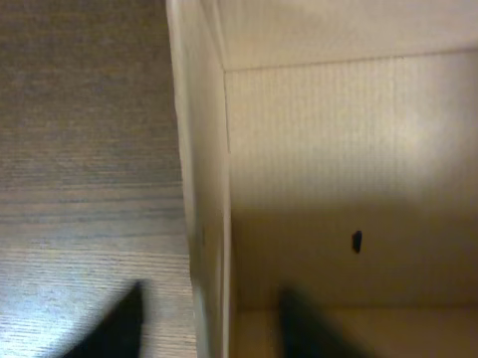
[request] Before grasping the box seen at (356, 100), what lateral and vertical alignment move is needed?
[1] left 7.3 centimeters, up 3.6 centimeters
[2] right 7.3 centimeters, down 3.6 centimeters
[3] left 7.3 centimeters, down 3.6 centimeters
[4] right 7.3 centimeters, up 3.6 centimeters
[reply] 4
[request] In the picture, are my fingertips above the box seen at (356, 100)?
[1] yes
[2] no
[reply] 2
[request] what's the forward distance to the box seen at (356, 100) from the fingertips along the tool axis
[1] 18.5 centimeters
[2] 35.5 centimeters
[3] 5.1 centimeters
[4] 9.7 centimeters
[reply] 4
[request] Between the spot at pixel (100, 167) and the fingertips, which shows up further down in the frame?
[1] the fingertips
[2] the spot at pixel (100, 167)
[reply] 1
